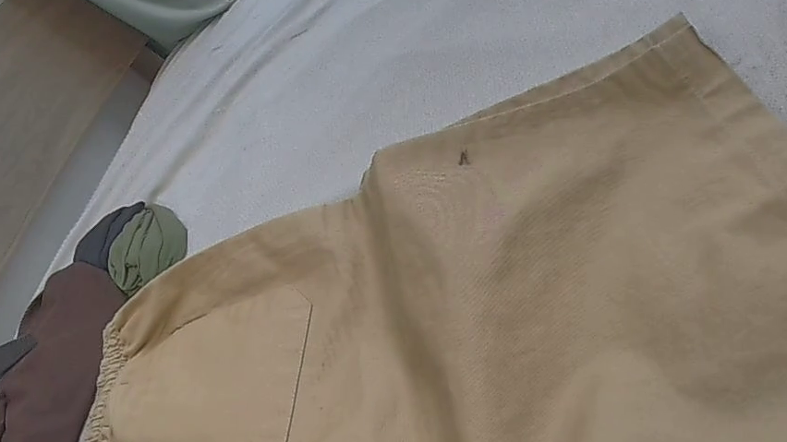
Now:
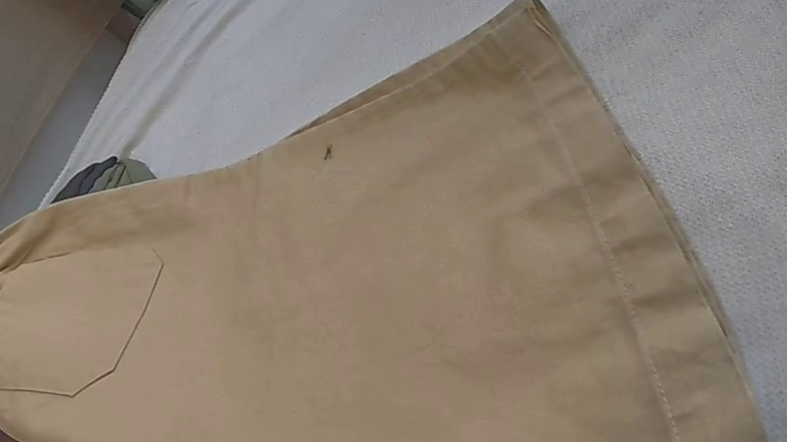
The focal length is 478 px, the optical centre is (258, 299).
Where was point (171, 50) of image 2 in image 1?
[197, 94]
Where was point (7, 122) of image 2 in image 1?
[33, 157]
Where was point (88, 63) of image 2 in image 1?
[112, 101]
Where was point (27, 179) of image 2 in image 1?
[51, 214]
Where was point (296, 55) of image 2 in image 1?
[325, 113]
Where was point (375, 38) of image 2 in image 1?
[405, 103]
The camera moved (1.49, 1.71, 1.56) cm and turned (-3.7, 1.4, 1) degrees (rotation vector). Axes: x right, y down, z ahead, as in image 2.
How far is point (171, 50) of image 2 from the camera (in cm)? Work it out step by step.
Match in image 1: (197, 94)
Lens distortion: too large to triangulate
Estimated depth ≈ 76.5 cm
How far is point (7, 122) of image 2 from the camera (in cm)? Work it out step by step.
Match in image 1: (33, 157)
Lens distortion: too large to triangulate
Estimated depth ≈ 99.9 cm
